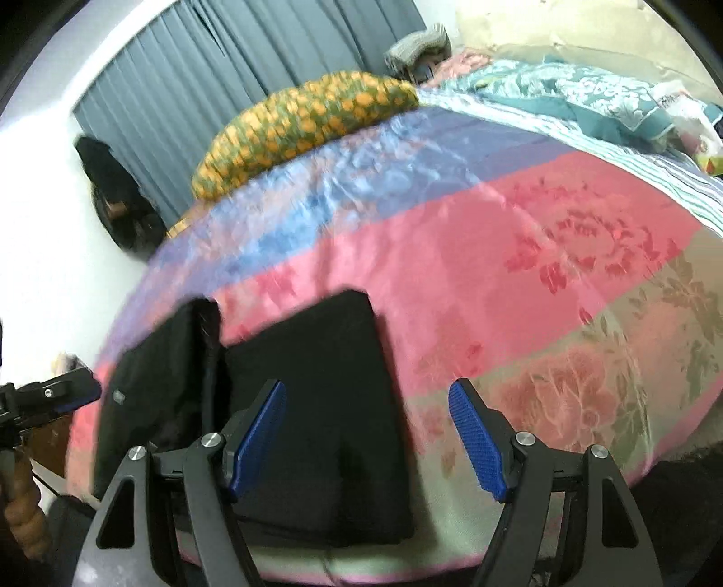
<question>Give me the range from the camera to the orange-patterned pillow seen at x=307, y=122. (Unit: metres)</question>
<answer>0.795 metres.</answer>
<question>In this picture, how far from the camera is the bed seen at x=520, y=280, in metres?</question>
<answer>0.192 metres.</answer>
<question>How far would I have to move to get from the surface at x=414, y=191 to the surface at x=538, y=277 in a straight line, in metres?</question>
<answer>0.238 metres.</answer>
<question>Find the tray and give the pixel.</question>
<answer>I don't see any tray in this image.</answer>
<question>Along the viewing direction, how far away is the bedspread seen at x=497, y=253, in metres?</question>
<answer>0.221 metres.</answer>
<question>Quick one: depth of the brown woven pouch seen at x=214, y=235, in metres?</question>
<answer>This image doesn't seem to have a brown woven pouch in it.</answer>
